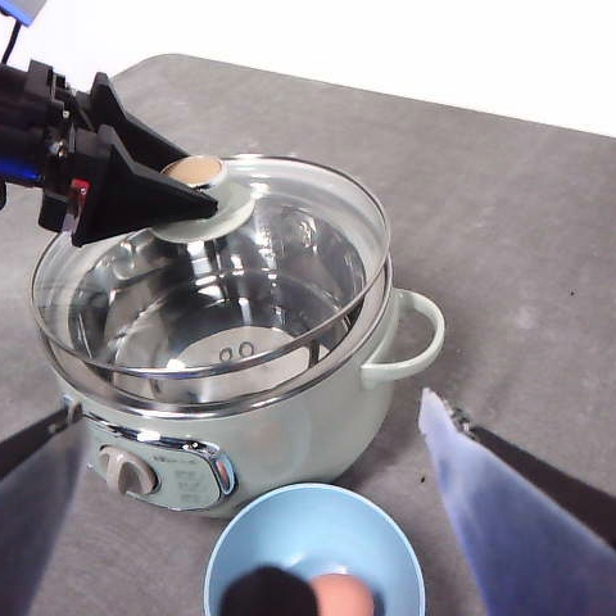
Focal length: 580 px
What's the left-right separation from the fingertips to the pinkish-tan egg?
Right 0.049 meters
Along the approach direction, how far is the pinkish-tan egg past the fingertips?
~0.144 meters
